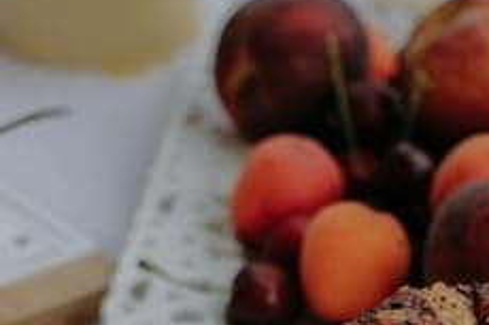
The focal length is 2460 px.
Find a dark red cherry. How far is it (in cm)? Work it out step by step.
Pixel: (262, 296)
Edges: (226, 315), (292, 279)
Span in the image = √((292 − 226)² + (315 − 279)²) = 75 px
Real span ≈ 2.7 cm
Distance from the camera = focal length × real span / span in the image = 2460 × 2.7 / 75 = 88.6 cm
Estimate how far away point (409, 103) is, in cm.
96.9
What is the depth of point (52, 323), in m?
0.89
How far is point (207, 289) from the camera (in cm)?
91.3
